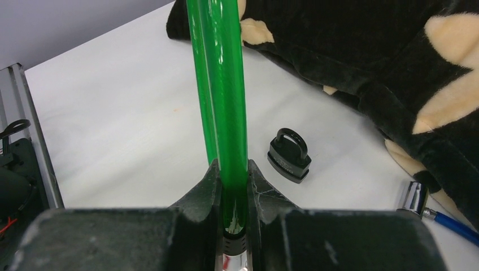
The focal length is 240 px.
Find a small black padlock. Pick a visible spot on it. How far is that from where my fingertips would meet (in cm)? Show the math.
Where the fingertips would meet: at (235, 163), depth ≈ 15.0 cm
Small black padlock: at (289, 154), depth ≈ 29.4 cm
Forward = object depth - fingertip depth = 29.4 - 15.0 = 14.4 cm
Right of the fingertips ≈ 6.3 cm
Down from the fingertips ≈ 0.5 cm
Straight-line distance = sqrt(forward^2 + right^2 + down^2) = sqrt(14.4^2 + 6.3^2 + 0.5^2) = 15.7 cm
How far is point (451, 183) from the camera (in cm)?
25.4
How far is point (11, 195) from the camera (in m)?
0.310
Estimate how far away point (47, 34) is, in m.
0.494
